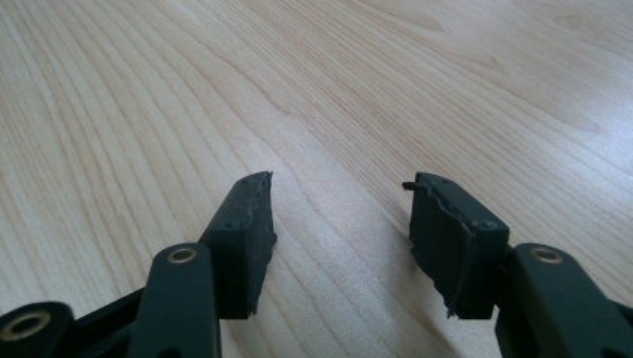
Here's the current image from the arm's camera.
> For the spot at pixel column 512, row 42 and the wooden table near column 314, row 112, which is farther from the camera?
The spot at pixel column 512, row 42
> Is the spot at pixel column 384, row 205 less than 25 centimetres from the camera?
Yes
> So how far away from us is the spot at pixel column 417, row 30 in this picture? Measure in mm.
165 millimetres
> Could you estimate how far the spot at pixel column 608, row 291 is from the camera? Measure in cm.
10.1 centimetres
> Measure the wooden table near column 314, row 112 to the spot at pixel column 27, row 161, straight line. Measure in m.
0.113 metres
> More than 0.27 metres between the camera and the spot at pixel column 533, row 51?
No
